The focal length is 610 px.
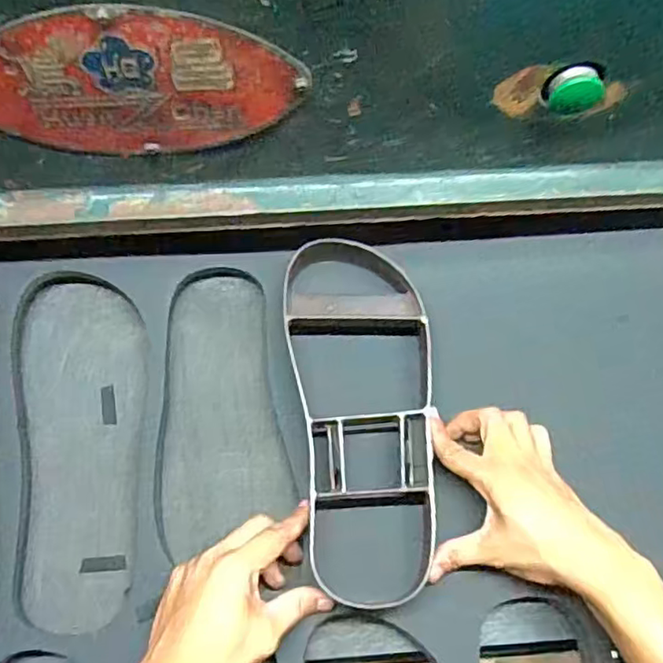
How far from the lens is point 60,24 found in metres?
0.360

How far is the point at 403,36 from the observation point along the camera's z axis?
0.389 meters

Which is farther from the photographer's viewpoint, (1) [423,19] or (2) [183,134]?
(2) [183,134]

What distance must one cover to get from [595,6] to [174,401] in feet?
1.430

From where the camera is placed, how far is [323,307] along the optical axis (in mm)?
534

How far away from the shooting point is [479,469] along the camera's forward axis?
47.2cm

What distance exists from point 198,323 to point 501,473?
0.296 meters

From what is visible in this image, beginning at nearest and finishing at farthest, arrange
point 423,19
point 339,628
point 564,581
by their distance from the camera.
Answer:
point 423,19
point 564,581
point 339,628

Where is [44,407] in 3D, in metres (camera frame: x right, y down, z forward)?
(-0.254, 0.068, 0.542)

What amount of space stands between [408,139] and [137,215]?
23.0 cm

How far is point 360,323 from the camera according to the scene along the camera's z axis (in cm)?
53.9

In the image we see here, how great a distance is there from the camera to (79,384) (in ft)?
1.809

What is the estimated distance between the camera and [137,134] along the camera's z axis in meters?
0.448

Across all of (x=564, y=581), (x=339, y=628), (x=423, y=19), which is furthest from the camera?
(x=339, y=628)

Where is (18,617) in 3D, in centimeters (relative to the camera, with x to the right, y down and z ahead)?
(-23.6, 21.6, 46.4)

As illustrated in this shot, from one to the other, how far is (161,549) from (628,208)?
1.638 feet

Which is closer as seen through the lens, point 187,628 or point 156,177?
point 187,628

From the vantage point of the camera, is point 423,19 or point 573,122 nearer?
point 423,19

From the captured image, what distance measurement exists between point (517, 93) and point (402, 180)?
0.372 feet

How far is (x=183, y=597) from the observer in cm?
43.4

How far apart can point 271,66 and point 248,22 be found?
0.036 m

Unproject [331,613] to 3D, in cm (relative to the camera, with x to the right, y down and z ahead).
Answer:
(0.0, 21.5, 47.0)

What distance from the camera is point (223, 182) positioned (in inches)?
19.96
